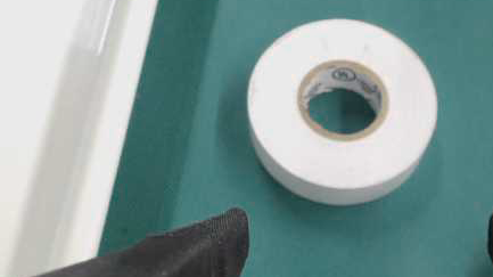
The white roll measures 7.3cm across.
